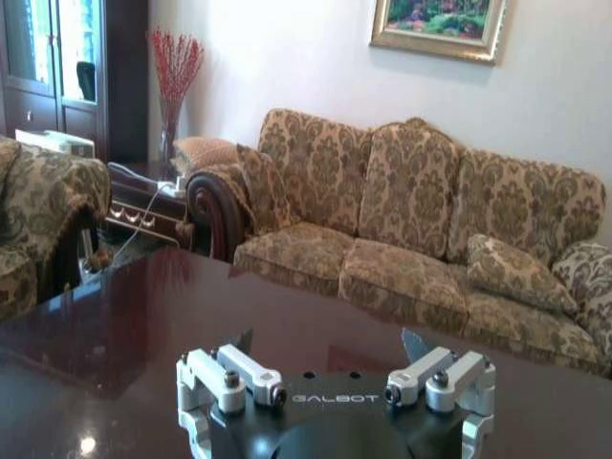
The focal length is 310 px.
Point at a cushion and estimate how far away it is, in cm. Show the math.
Pixel: (387, 279)
Opposite edges: (344, 266), (464, 304)
Size in pixels = √((464 − 344)² + (304 − 266)²) = 126 px
Actual size ≈ 54.0 cm
Depth = focal length × actual size ÷ size in pixels = 310 × 54.0 ÷ 126 = 132.9 cm
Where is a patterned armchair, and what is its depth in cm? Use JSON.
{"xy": [54, 193], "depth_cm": 115.6}
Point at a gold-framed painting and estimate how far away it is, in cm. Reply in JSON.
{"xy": [462, 29], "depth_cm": 198.9}
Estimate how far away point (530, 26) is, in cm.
190.7
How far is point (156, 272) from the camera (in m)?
1.002
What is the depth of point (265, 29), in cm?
232.7
